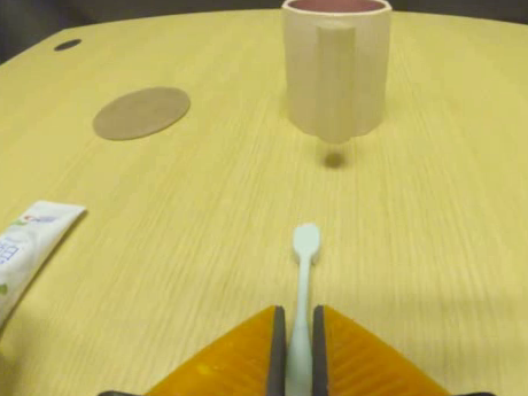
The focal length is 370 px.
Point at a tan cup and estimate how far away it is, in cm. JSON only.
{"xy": [336, 63], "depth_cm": 19.3}
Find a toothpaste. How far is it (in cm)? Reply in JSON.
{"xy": [17, 264], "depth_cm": 15.8}
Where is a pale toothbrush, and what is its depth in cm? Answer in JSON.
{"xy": [304, 254], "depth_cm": 17.9}
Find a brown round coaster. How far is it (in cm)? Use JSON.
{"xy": [141, 113], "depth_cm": 31.2}
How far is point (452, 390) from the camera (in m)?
0.116
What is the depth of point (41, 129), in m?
0.301
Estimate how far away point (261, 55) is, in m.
0.412
